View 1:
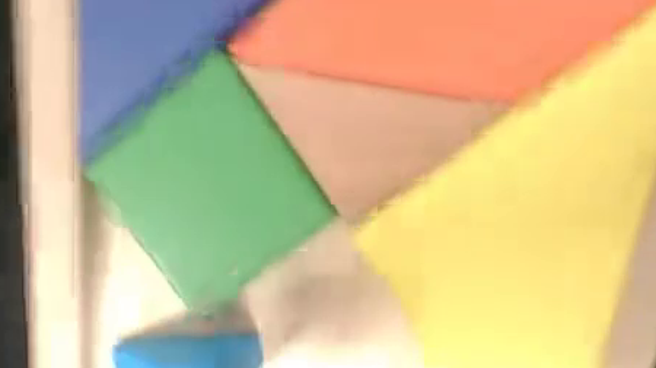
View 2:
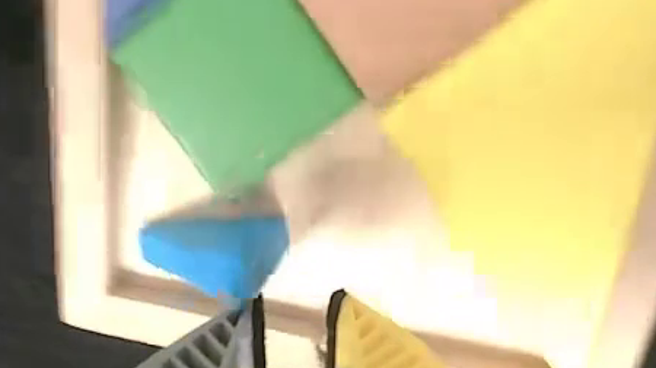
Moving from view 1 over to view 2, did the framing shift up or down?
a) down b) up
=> a
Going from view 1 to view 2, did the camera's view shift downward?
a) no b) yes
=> b
